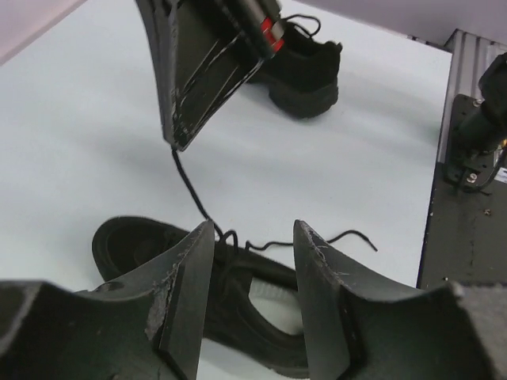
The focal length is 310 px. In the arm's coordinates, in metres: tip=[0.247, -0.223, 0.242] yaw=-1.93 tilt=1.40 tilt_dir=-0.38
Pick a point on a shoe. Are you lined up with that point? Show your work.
Shoe: at (127, 241)
Spot straight below the gripper: (242, 290)
Gap right in the image ≈ -0.116 m
Gap up in the image ≈ 0.056 m
Image right, in the arm's axes = (cos(yaw), sin(yaw)) = (cos(-1.93), sin(-1.93)) = (-0.352, -0.936)
Image up, in the arm's axes = (-sin(yaw), cos(yaw)) = (0.936, -0.352)
Move = gap right × image right + gap up × image up = -0.116 × (-0.352, -0.936) + 0.056 × (0.936, -0.352) = (0.093, 0.089) m
Target = tip + move = (0.247, -0.223) + (0.093, 0.089) = (0.340, -0.134) m
Distance to move = √(0.093² + 0.089²) = 0.129 m
Lined up (within 0.02 m)? 0.129 ≥ 0.02, so no
